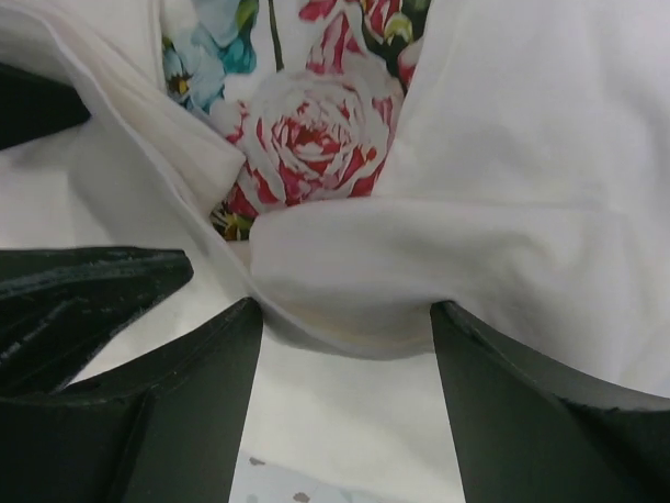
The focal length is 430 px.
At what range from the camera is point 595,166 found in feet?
0.405

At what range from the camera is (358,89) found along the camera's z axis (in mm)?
138

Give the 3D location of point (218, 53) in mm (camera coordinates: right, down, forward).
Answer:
(-40, -69, 151)

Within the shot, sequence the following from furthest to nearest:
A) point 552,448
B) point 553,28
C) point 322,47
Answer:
1. point 322,47
2. point 553,28
3. point 552,448

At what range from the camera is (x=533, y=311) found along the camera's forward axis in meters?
0.128

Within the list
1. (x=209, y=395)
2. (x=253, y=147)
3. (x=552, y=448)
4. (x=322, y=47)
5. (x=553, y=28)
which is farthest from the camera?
(x=253, y=147)

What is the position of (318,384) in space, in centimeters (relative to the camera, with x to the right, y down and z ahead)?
(-0.7, 5.7, 18.4)

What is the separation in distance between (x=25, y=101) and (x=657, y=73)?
0.204m

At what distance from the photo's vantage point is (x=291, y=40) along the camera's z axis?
0.141 m

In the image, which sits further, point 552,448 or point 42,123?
point 42,123

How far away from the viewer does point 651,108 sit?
11.5 centimetres

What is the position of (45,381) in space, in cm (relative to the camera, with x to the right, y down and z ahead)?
(-7.4, 3.3, 11.1)

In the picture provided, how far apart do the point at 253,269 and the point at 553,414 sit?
0.107 metres

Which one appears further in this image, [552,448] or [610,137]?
[610,137]

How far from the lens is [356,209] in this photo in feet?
0.459

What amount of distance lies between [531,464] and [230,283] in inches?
4.85

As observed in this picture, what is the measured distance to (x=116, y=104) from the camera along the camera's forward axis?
155 millimetres

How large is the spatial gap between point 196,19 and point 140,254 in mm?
86

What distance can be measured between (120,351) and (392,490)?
0.141 meters

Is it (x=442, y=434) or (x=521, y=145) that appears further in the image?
(x=442, y=434)

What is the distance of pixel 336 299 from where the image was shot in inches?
5.58

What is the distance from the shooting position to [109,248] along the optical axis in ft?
0.379

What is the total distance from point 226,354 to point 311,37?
101 mm
